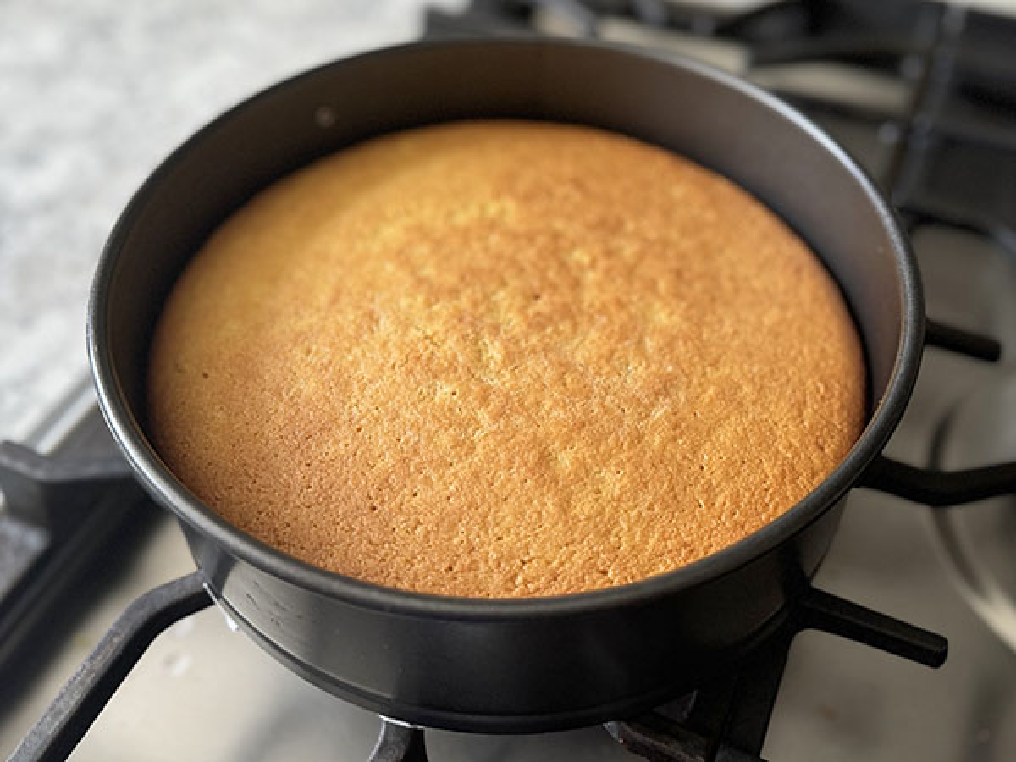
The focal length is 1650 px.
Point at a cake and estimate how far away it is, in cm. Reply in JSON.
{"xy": [503, 364], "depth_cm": 49.4}
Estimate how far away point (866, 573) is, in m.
0.523
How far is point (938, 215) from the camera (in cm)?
59.9
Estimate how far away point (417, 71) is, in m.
0.580
